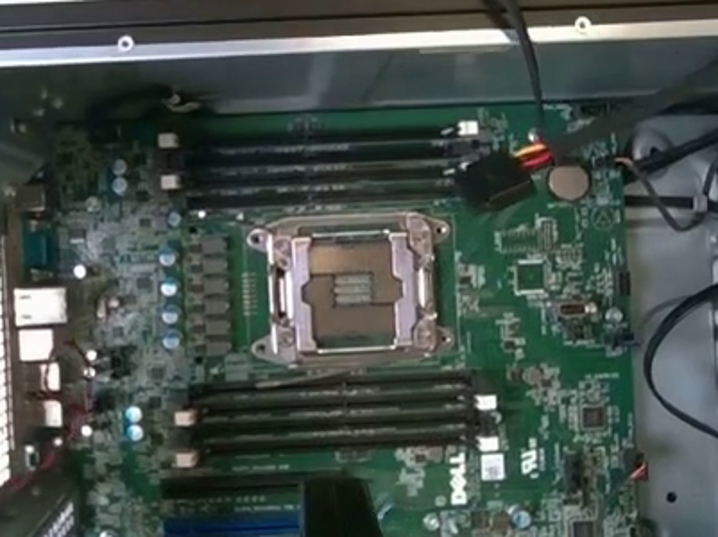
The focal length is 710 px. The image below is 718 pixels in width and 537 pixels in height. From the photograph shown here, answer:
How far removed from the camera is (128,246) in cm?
35.0

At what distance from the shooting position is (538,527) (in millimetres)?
378

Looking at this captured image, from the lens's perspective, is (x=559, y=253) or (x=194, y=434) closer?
(x=194, y=434)

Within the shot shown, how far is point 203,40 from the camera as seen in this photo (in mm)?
204

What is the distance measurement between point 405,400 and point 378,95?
0.153 m

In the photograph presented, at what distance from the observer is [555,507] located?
1.244ft

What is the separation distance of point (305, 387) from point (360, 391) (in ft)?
0.093

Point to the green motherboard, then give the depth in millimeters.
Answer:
(532, 332), 375 millimeters

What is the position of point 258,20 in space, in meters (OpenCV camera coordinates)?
(-0.030, -0.074, 0.205)

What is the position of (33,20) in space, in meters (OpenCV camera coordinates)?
(-0.097, -0.074, 0.197)

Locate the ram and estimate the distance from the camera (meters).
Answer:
(328,419), 0.363 meters

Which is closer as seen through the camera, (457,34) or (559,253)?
(457,34)

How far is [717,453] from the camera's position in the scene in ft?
1.310

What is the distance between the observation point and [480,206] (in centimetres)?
23.4

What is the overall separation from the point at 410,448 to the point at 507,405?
0.054m

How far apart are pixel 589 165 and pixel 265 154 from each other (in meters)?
0.167

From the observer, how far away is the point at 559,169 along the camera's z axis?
369 mm

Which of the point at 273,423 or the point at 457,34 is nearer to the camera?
the point at 457,34

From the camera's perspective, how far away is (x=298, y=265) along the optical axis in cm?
35.5
